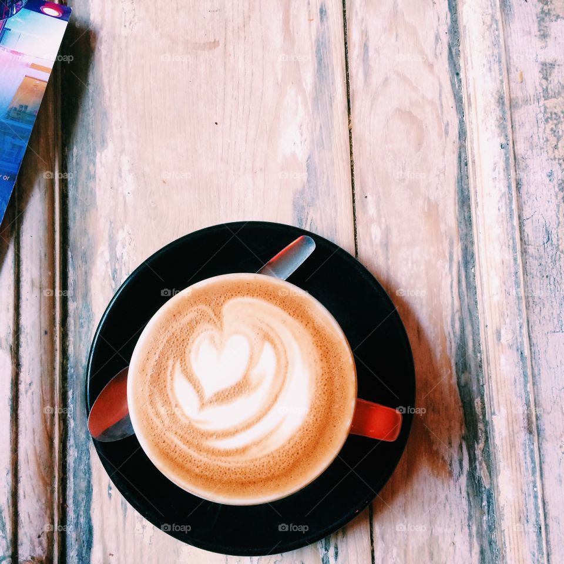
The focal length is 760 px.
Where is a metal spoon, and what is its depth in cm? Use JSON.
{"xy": [116, 388], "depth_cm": 34.1}
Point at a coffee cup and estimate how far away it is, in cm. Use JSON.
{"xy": [247, 390], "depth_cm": 32.2}
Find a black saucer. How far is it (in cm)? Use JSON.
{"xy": [372, 369], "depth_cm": 34.7}
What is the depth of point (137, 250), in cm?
37.5
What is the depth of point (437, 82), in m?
0.385
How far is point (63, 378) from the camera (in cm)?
37.0
